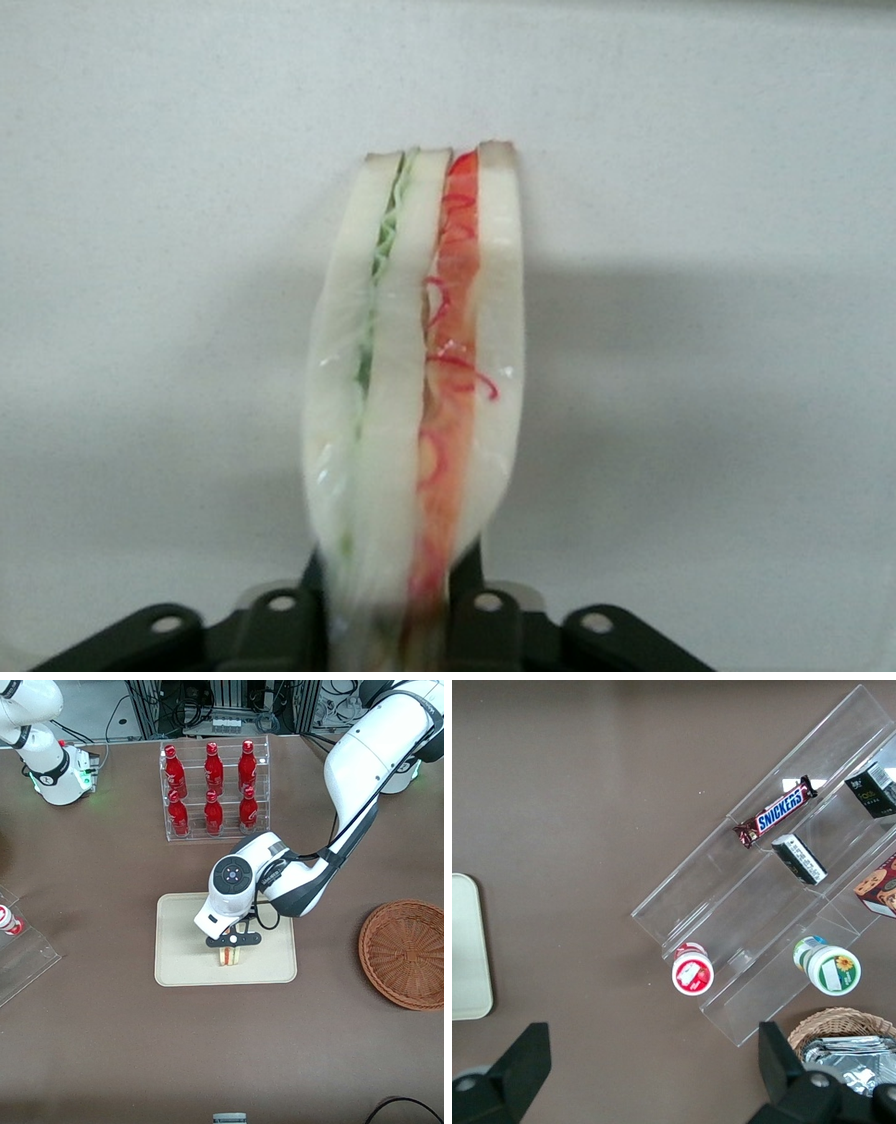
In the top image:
How much distance separates the camera from the tray at (744, 272)?
It's roughly 8.3 inches from the lens.
How much distance separates the camera from the sandwich at (415, 387)?
It's roughly 5.2 inches from the lens.
how far left right up down to get on the tray at (744, 272)
That's 4.3 inches right and 2.7 inches up.
